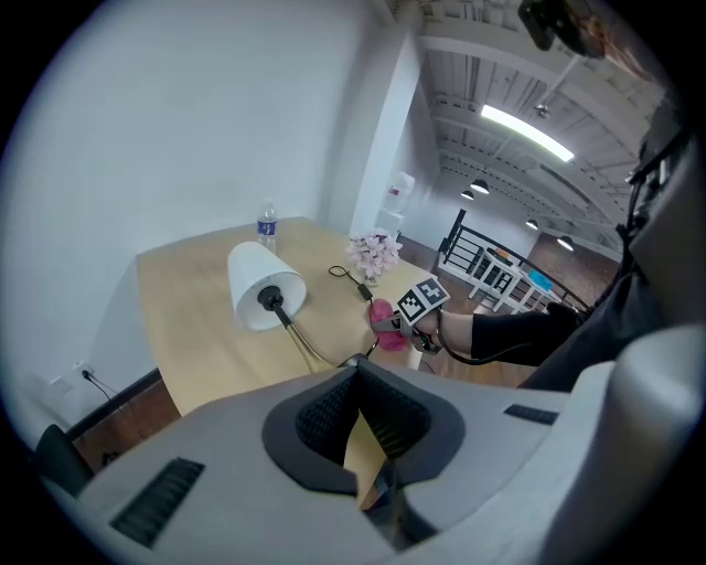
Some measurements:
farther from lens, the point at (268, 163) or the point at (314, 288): the point at (268, 163)
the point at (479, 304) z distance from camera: 2428 millimeters
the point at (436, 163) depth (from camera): 3834 millimeters
